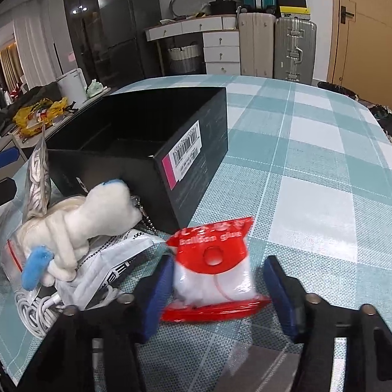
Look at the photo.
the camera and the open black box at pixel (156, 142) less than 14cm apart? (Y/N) N
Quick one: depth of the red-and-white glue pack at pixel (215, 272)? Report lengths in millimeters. Roughly 103mm
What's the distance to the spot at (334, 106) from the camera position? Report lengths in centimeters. Roughly 29.5cm
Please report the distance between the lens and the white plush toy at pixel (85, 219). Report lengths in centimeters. Roughly 10.9cm
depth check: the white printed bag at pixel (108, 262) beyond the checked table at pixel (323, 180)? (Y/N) N
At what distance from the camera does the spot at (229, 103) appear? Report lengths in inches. Roughly 12.5in
